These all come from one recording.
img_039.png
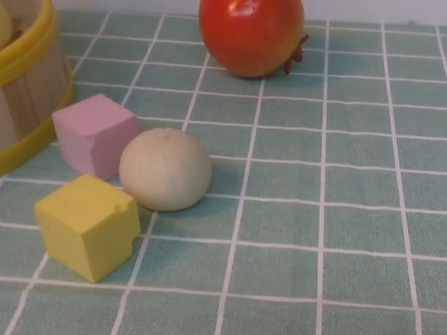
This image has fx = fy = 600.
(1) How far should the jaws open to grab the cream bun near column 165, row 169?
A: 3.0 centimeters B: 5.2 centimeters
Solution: B: 5.2 centimeters
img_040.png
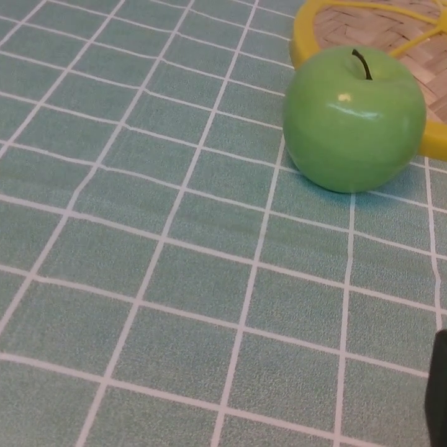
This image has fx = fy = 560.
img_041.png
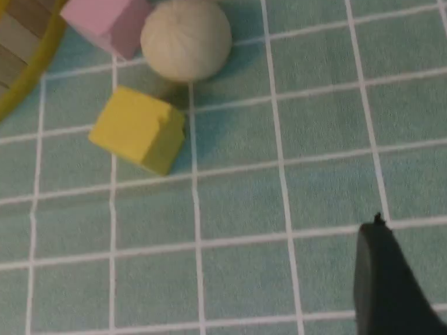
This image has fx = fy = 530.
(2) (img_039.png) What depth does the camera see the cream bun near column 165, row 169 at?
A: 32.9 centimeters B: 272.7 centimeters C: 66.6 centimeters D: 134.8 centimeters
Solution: A: 32.9 centimeters
